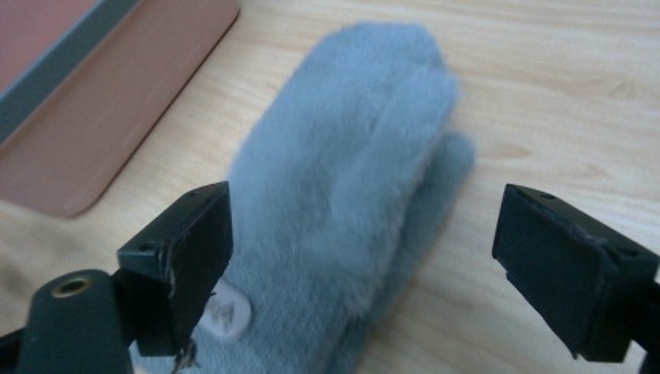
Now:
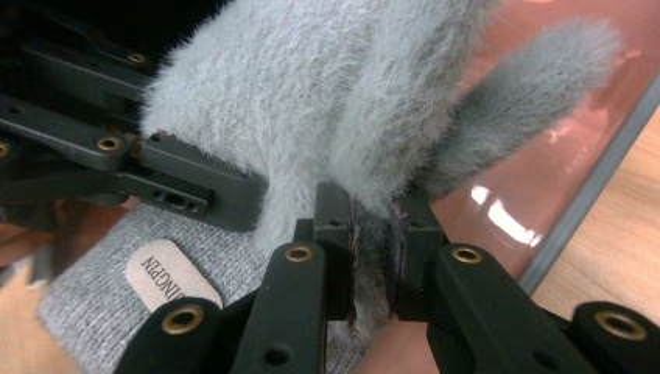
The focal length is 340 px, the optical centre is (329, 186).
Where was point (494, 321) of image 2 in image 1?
on the gripper
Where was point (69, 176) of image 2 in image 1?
moved
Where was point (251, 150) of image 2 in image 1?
moved
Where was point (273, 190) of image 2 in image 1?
moved
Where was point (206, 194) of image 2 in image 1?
moved
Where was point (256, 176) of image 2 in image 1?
moved
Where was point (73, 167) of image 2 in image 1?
moved
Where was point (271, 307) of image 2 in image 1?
on the gripper
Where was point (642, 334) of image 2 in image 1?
on the gripper
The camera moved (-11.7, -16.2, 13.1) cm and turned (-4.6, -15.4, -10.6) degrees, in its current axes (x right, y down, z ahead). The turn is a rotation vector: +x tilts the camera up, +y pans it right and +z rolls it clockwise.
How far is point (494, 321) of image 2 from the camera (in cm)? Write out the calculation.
Match in image 1: it moves with the camera, so can't triangulate
Estimated depth ~ 5.0 cm
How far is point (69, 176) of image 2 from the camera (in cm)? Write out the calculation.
Match in image 1: it moved, so can't triangulate
Estimated depth ~ 8.3 cm
